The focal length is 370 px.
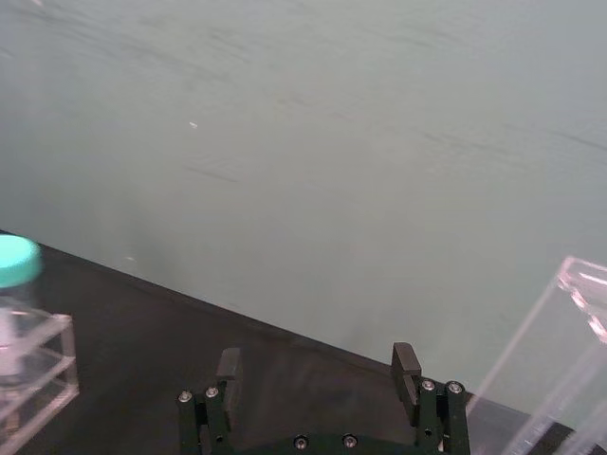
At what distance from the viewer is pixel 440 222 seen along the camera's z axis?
0.668 meters

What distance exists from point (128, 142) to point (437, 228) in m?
0.623

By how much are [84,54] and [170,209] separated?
32.5 cm

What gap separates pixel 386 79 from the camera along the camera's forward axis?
58.2cm

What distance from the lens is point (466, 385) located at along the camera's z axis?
83.8 centimetres

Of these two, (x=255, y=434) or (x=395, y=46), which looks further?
(x=395, y=46)

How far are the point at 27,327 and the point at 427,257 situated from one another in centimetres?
63.1

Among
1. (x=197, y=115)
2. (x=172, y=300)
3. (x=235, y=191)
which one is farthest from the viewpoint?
(x=235, y=191)

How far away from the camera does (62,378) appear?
0.265 m

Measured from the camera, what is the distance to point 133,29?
64.5 centimetres

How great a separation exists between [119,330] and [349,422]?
0.693ft

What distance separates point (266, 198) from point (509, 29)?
0.472 meters

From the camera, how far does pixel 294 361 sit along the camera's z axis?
13.36 inches

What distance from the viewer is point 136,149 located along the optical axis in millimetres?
748

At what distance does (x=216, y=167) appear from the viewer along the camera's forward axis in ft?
2.376

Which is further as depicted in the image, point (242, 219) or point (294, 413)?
point (242, 219)

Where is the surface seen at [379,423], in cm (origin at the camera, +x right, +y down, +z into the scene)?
(6.4, 15.9, 30.4)

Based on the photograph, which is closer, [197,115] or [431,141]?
[431,141]

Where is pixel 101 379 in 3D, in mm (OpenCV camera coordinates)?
(-153, 115, 283)

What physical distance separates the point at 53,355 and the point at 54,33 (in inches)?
26.94

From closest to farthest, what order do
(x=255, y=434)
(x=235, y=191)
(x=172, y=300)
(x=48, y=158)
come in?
(x=255, y=434)
(x=172, y=300)
(x=235, y=191)
(x=48, y=158)

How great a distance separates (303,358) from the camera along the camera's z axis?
0.344 meters

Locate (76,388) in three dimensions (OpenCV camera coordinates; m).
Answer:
(-0.164, 0.116, 0.269)
